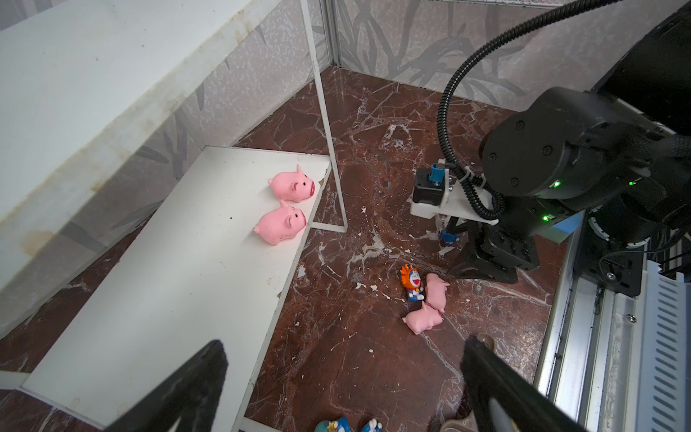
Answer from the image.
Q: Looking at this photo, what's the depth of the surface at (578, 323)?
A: 0.322 meters from the camera.
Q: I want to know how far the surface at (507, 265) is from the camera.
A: The surface at (507, 265) sits about 0.266 meters away.
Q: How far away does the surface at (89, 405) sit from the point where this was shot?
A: Around 0.192 meters.
